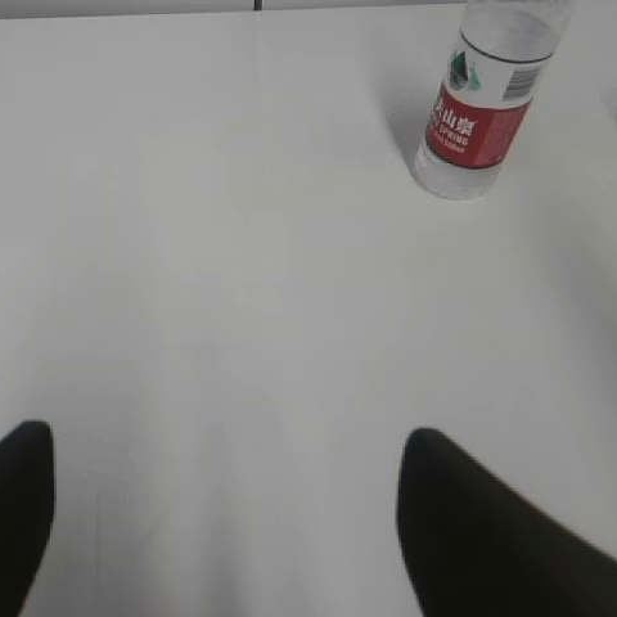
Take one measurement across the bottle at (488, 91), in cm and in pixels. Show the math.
Actual span ≈ 5.5 cm
Edges: (445, 75), (528, 106)
Span in the image = √((528 − 445)² + (106 − 75)²) = 89 px
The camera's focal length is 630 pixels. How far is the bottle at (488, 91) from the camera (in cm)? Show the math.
Depth = focal length × actual span / span in the image = 630 × 5.5 / 89 = 38.9 cm
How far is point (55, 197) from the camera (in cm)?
47.7
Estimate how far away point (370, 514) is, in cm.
32.9
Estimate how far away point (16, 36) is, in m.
0.620
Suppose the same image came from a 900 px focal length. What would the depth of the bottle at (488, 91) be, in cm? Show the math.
Depth = focal length × actual span / span in the image = 900 × 5.5 / 89 = 55.6 cm
